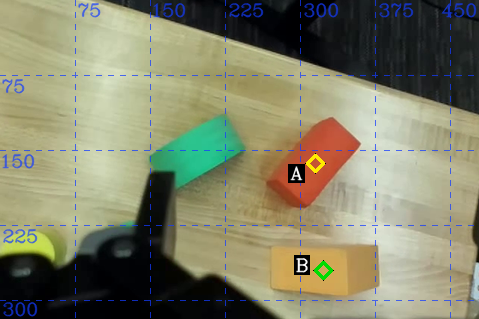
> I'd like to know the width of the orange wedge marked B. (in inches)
approx. 1.6 inches
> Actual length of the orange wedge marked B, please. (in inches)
approx. 3.9 inches
